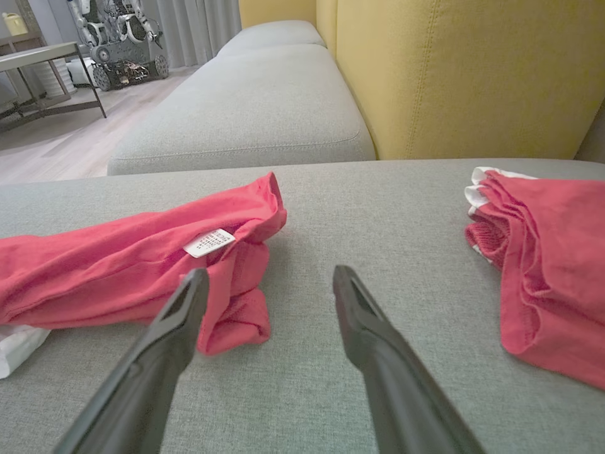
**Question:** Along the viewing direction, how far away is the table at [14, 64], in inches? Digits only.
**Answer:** 61.4

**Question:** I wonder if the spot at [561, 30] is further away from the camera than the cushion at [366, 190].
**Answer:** Yep

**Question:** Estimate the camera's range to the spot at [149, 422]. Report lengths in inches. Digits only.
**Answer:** 2.2

